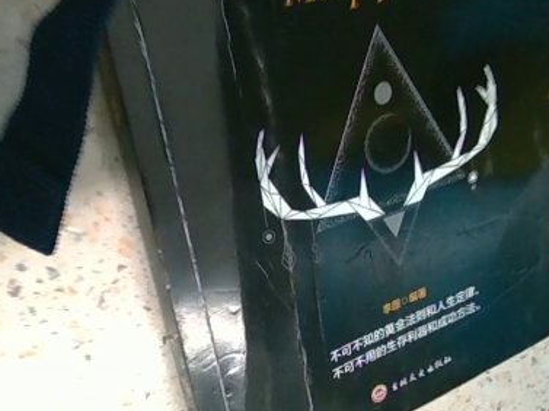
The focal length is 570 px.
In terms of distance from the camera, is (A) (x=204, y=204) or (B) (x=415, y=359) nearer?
(A) (x=204, y=204)

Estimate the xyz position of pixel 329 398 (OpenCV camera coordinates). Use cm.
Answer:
(1.7, 5.9, 17.2)

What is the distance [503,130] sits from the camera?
0.191m

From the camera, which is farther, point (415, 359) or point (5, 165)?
point (415, 359)

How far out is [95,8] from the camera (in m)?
0.121

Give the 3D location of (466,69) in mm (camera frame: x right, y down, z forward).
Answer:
(57, -40, 178)

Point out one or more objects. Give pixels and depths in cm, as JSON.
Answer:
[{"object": "dark strap", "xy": [44, 118], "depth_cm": 12.5}]

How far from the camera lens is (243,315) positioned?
151 millimetres

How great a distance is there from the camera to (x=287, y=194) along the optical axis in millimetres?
151

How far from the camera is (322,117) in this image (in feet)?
0.505

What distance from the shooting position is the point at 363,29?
15.6 centimetres

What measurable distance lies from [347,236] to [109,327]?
71 millimetres

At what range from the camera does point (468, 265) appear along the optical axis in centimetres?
19.4

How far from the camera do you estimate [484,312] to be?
20.2cm

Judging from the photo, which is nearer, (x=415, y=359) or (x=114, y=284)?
(x=114, y=284)

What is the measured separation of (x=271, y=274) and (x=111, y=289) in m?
0.043

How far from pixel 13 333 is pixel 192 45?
0.268ft

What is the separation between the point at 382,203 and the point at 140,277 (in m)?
0.073
